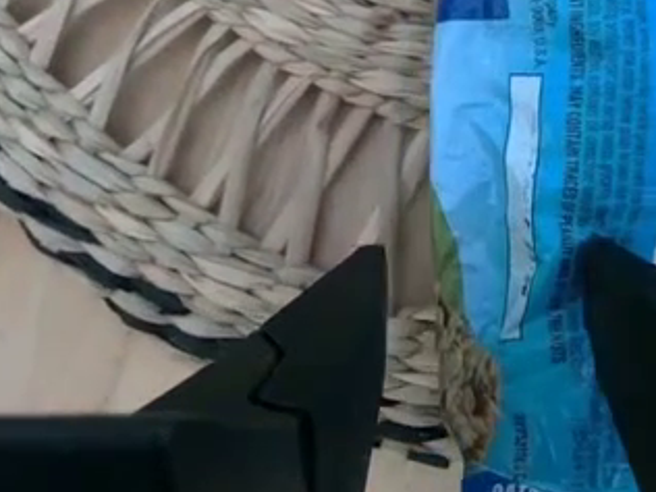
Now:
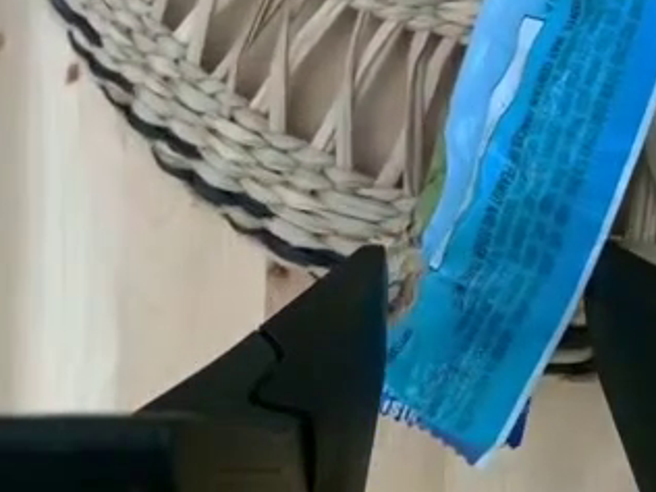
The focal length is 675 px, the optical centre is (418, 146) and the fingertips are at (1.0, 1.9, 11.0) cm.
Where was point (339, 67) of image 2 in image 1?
[127, 27]
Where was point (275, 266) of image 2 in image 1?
out of view
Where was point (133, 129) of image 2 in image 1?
out of view
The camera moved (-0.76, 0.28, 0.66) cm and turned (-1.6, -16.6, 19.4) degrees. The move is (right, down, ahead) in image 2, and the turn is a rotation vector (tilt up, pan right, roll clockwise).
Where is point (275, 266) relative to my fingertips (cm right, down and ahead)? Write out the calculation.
Same point in image 1: out of view, so can't triangulate
Estimated depth ≈ 16.2 cm
Right of the camera = (x - centre x) * depth / focal length = (275 - 418) * 16.2 / 675 = -3.4 cm
Down from the camera = (y - centre y) * depth / focal length = (266 - 146) * 16.2 / 675 = 2.9 cm
Offset = (right, down, depth) - fingertips = (-3.4, 2.9, 16.2) - (1.0, 1.9, 11.0) = (-4.4, 1.0, 5.2) cm
Between the fingers? no
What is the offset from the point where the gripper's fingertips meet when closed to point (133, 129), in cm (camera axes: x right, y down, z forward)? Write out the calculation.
Same point in image 1: out of view, so can't triangulate
Estimated depth ≈ 18.0 cm
Right of the camera = (x - centre x) * depth / focal length = (133 - 418) * 18.0 / 675 = -7.6 cm
Down from the camera = (y - centre y) * depth / focal length = (129 - 146) * 18.0 / 675 = -0.5 cm
Offset = (right, down, depth) - fingertips = (-7.6, -0.5, 18.0) - (1.0, 1.9, 11.0) = (-8.6, -2.4, 7.0) cm
Between the fingers? no
